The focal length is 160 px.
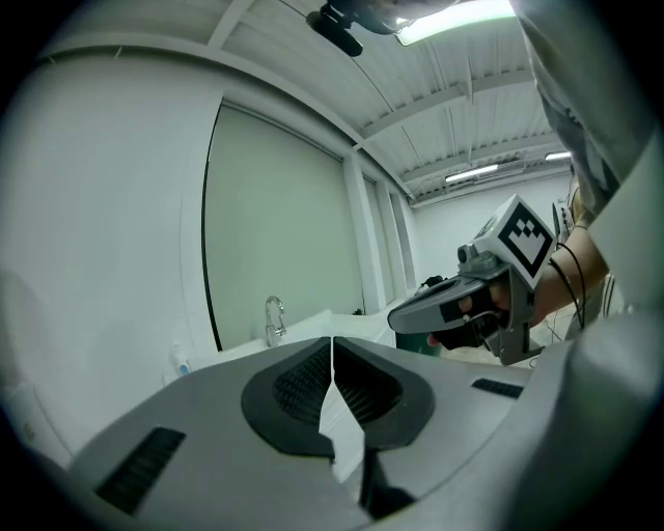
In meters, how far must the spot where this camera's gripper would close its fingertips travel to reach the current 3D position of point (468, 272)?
0.166

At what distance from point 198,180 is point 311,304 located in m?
1.119

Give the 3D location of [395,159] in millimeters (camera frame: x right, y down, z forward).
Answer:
(1176, -1953, 2458)

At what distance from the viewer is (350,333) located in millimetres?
790

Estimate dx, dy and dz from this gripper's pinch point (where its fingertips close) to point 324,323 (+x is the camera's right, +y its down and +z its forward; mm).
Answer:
(-61, 339, 904)

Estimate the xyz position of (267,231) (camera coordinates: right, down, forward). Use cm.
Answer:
(-45.2, -23.0, 103.3)

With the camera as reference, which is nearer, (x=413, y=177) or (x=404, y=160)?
(x=404, y=160)

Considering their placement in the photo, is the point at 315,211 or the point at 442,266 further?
the point at 442,266

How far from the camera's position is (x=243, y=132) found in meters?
0.912

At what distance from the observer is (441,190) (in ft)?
12.326

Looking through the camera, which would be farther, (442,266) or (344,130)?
(442,266)

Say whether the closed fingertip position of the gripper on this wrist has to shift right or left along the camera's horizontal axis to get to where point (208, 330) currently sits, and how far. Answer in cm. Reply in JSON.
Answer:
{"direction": "left", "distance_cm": 56.8}

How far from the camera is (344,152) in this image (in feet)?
5.844

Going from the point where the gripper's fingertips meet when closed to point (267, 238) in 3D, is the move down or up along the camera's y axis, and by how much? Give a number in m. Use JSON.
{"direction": "up", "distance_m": 0.238}

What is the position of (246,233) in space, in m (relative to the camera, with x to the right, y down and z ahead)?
(-0.546, -0.197, 0.918)

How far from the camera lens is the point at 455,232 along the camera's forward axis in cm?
372.0

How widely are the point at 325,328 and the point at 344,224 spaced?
3.976ft

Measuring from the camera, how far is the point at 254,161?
99.1 cm

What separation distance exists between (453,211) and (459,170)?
1.348 meters

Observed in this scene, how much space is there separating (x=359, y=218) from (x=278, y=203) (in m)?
1.048

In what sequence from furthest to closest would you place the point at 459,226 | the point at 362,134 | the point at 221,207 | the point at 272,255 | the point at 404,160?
the point at 459,226
the point at 404,160
the point at 362,134
the point at 272,255
the point at 221,207

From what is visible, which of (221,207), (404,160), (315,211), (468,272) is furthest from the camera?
(404,160)

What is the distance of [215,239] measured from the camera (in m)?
0.769

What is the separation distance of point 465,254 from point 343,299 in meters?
1.465

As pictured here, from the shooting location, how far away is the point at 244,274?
0.880 metres

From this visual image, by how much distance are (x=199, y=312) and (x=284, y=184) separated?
110.3cm

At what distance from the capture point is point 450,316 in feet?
0.413
